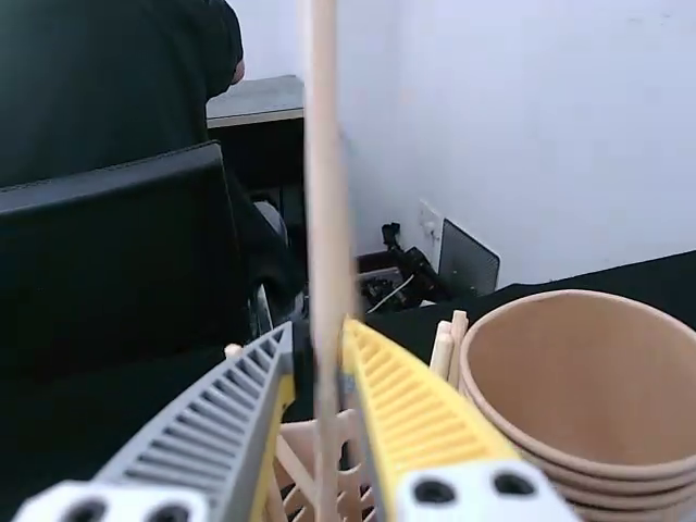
1. What depth does the camera see the spot at [218, 494] at, in inches?
3.0 in
2. What depth does the camera see the spot at [612, 51] at, in inches?
28.9 in
3. What depth does the camera see the spot at [586, 40] at, in inches?
30.4 in
4. What depth does the camera see the spot at [278, 75] at, in inches?
64.7 in
5. What depth does the camera see the spot at [581, 26] at, in inches?
30.5 in
6. What depth does the camera see the spot at [400, 125] at, in inches?
54.0 in
7. Q: distance between the spot at [278, 75] and the spot at [581, 26], in inches?
42.6 in
8. Report the depth value at the spot at [381, 207]. Answer in inches.
63.9 in
